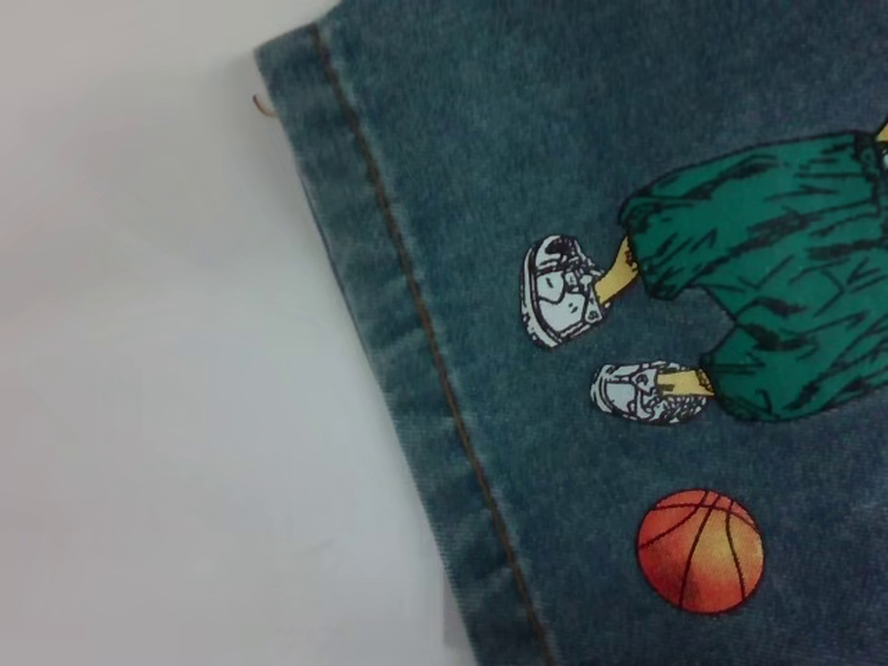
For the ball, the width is 1.1 inches.
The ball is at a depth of 7.6 inches.
